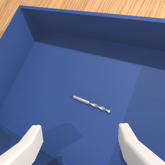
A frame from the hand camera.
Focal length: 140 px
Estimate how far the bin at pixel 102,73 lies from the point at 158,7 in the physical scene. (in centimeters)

Approximately 12.4 cm

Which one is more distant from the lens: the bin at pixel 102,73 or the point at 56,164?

The bin at pixel 102,73

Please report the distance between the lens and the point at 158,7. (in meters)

Approximately 0.195 m

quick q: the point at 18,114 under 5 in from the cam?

Nope

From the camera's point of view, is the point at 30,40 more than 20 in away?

Nope

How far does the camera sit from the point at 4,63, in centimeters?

Approximately 22.1 cm

